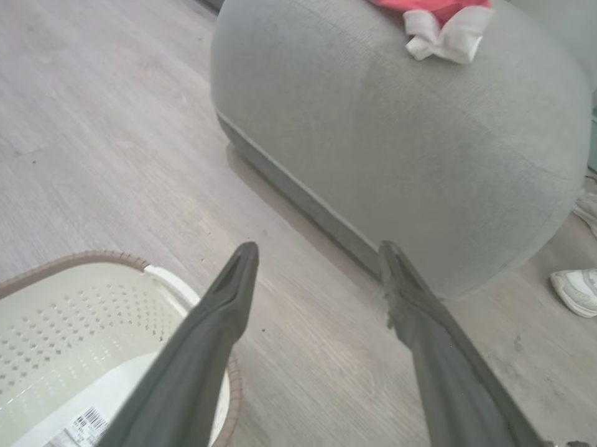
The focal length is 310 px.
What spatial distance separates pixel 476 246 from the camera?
35.7cm

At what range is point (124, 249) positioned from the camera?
0.483 meters

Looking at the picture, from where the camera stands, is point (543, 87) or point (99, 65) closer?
point (543, 87)

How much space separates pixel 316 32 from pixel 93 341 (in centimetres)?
46.8

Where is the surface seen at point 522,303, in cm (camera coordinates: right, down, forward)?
(50.1, 18.1, 63.5)

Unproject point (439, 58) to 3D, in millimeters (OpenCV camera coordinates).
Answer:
(161, -191, 327)

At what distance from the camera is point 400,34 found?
0.345m

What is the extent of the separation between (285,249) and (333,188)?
6.40 inches

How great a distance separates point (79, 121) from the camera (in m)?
0.613

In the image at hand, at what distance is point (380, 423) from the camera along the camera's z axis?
427 mm

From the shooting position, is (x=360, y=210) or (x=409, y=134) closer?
(x=409, y=134)

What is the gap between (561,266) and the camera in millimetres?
748

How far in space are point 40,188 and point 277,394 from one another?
1.601 feet

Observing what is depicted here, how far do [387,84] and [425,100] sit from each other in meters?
0.049

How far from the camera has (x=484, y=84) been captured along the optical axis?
1.048 feet

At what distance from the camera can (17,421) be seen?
32.9cm

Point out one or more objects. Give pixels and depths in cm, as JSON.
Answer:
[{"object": "seat", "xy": [403, 143], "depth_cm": 35.5}]

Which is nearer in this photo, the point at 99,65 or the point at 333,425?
the point at 333,425
